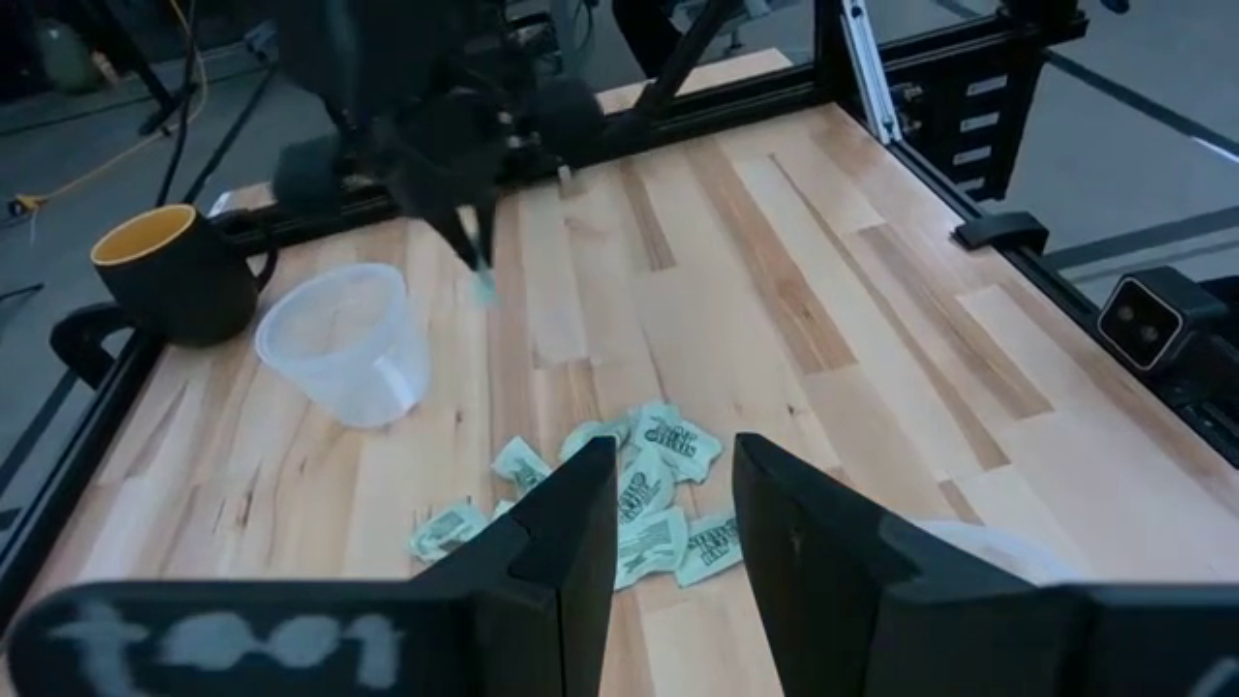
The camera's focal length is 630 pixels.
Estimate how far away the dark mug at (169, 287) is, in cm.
55.5
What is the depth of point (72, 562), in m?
0.425
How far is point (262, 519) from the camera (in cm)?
42.2
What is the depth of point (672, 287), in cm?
51.8
